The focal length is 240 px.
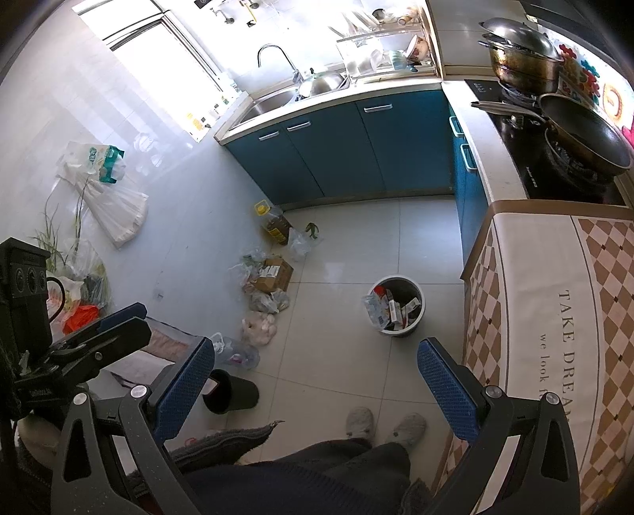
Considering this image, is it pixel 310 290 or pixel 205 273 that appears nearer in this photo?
pixel 205 273

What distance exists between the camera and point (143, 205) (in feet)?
2.572

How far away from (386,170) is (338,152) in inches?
11.21

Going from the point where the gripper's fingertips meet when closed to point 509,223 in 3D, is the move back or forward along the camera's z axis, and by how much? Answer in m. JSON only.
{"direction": "forward", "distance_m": 0.240}

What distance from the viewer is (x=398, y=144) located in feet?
3.478

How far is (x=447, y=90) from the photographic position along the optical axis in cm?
64.8

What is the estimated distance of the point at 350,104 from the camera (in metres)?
0.914

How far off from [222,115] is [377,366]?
1685 millimetres

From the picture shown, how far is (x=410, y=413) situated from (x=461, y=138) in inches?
45.08

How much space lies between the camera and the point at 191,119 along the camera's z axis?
104.5 centimetres

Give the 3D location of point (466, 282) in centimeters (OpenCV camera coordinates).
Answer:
(47.8, 4.9, 66.1)

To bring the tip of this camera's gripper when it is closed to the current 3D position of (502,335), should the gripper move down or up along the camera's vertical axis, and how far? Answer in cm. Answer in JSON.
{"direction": "down", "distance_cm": 8.1}

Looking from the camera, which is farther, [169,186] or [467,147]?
[169,186]

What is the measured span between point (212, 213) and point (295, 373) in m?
0.970

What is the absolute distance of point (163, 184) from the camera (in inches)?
36.62

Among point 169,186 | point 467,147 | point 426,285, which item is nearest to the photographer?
point 467,147

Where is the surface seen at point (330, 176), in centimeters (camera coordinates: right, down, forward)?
(9.1, -53.9, 138.5)

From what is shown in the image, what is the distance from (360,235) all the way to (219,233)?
826 millimetres

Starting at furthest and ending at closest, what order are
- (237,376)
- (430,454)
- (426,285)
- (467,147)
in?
(237,376) → (426,285) → (430,454) → (467,147)

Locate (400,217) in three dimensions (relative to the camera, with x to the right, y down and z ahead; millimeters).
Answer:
(511, -297, 1388)

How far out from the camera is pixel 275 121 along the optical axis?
1069 millimetres

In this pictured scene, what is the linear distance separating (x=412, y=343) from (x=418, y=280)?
323 mm

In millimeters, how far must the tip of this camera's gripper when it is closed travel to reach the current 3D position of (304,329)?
1233

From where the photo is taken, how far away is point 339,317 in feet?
4.162

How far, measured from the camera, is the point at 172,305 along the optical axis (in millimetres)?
995

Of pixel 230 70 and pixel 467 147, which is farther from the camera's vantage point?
pixel 230 70

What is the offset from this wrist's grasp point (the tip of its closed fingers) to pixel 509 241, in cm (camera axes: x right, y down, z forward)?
(37.4, -8.5, 22.9)
